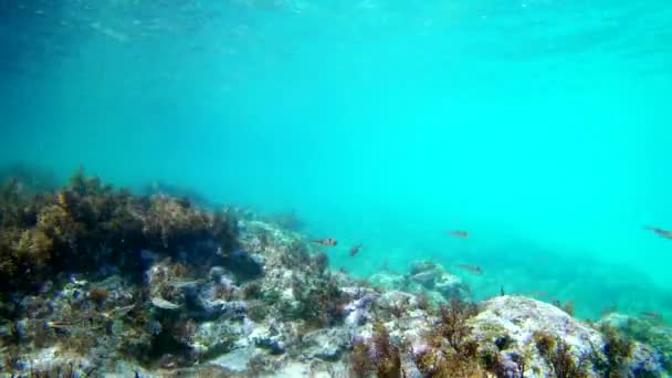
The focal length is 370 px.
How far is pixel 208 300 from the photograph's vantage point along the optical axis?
22.1 ft

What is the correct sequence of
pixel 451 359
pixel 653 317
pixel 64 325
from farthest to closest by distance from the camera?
pixel 653 317
pixel 64 325
pixel 451 359

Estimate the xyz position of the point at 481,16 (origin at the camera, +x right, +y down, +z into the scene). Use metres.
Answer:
(9.53, -11.34, 24.05)

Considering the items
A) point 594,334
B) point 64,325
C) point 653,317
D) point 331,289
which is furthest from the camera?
point 653,317

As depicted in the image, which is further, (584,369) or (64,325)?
(64,325)

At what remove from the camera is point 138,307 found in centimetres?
573

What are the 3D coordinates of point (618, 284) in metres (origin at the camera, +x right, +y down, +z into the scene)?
(16.35, 5.53, 21.23)

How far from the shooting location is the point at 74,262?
672cm

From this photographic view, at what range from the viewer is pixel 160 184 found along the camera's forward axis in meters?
27.4

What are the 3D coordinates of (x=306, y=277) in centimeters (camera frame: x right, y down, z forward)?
(-65, 198, 817)

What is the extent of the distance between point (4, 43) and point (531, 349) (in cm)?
3873

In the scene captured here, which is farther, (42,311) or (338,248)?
(338,248)

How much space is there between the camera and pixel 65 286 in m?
6.19

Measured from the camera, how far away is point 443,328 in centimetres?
432

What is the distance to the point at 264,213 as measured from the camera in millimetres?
28156

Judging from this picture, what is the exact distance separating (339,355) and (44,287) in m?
4.97

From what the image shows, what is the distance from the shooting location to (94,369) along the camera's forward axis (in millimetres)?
4613

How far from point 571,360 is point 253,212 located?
24057 millimetres

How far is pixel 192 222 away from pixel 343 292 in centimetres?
373

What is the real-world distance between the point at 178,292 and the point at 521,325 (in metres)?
5.34

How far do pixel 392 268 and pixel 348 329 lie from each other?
15.0 m

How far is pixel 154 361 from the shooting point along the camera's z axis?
529 cm

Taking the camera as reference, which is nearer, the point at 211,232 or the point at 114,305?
the point at 114,305
